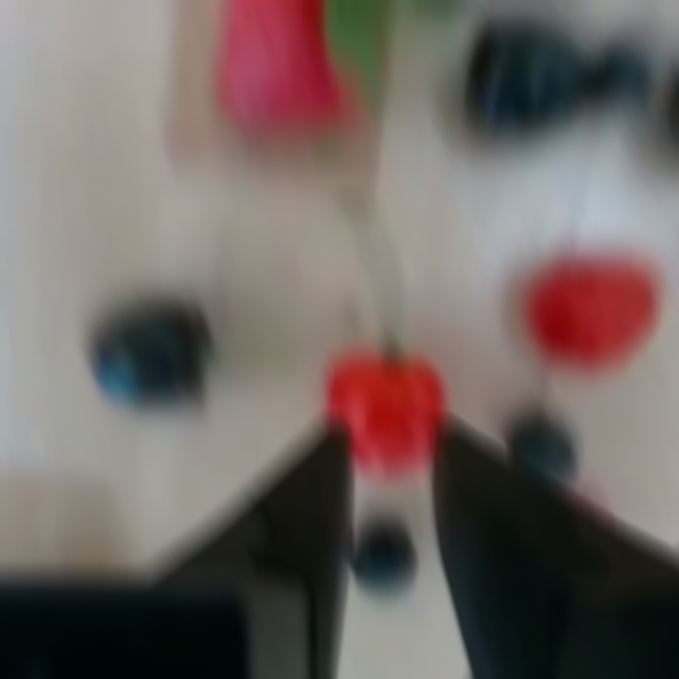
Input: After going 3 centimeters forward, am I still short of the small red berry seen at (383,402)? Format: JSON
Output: {"value": false}
